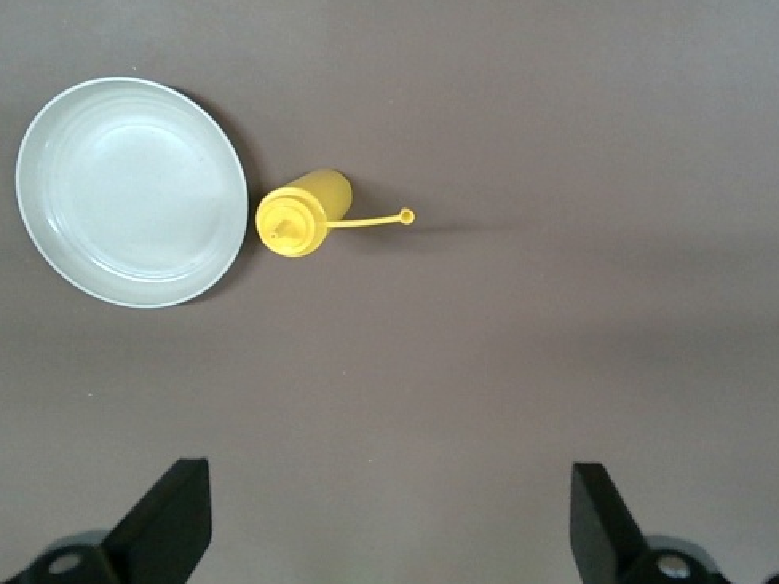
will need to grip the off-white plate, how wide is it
19.7 centimeters
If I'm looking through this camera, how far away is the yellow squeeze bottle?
39.9 centimeters
